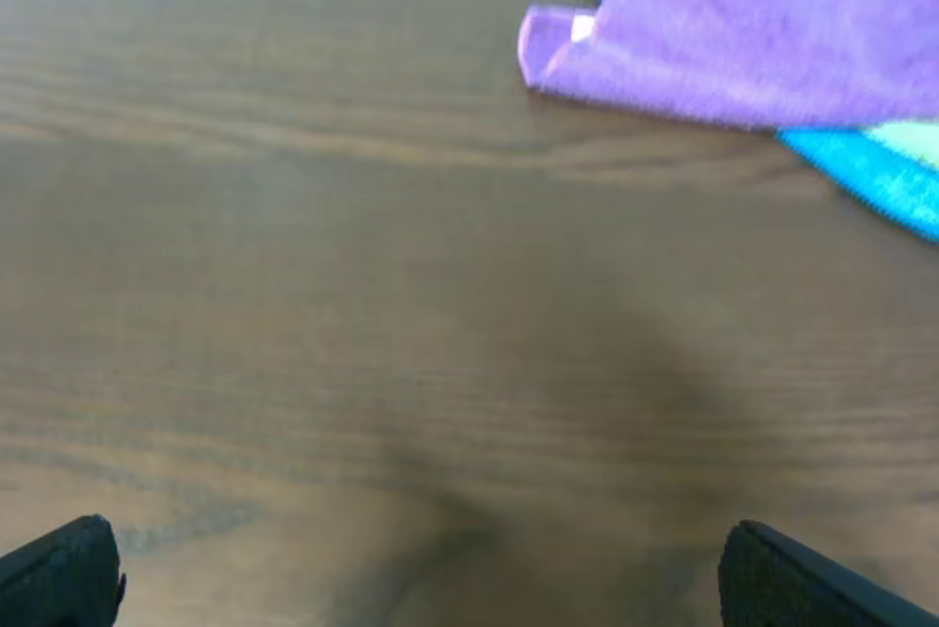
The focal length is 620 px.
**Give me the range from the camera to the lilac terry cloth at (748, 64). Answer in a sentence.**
The z-distance from the camera to the lilac terry cloth at (748, 64) is 32.0 cm.

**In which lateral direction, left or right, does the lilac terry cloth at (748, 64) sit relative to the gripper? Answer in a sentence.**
Measured against the claw, the lilac terry cloth at (748, 64) lies right.

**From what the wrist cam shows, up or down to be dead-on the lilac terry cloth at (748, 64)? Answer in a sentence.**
In image space, the end effector points at the lilac terry cloth at (748, 64) after moving up.

